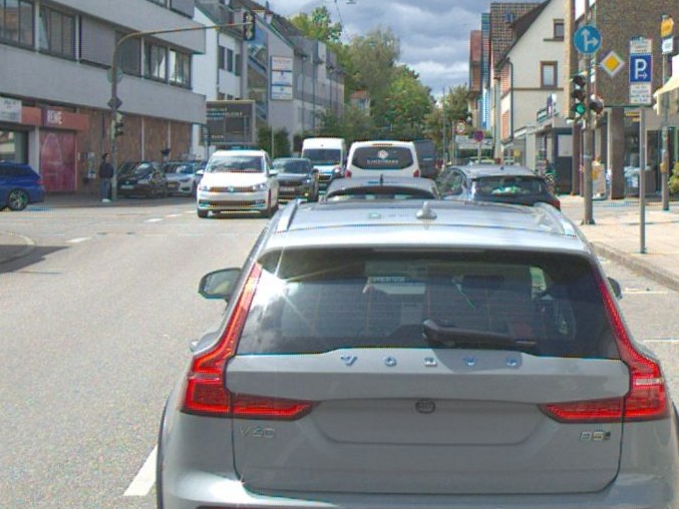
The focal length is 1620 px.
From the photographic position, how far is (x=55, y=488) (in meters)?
8.43

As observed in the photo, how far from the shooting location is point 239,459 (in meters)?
5.06

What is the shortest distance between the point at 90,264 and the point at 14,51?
117 feet

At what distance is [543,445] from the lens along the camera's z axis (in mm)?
4851

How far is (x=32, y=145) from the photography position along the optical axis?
6233 centimetres

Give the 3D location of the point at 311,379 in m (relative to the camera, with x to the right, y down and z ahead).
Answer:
(-0.08, 0.36, 4.98)

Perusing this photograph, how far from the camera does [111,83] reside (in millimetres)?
70124

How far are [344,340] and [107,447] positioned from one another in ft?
13.8

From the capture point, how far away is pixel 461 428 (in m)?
5.01

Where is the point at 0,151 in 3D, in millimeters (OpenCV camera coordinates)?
(-12260, -3580, 59516)

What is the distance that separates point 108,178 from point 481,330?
52156mm

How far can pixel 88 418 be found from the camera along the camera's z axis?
10760mm

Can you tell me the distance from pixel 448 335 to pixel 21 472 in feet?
10.3

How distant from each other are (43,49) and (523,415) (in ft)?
211

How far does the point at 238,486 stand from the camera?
5.04m

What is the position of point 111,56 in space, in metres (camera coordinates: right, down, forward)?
(-10.00, -8.34, 71.87)

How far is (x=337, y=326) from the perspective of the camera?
18.1ft
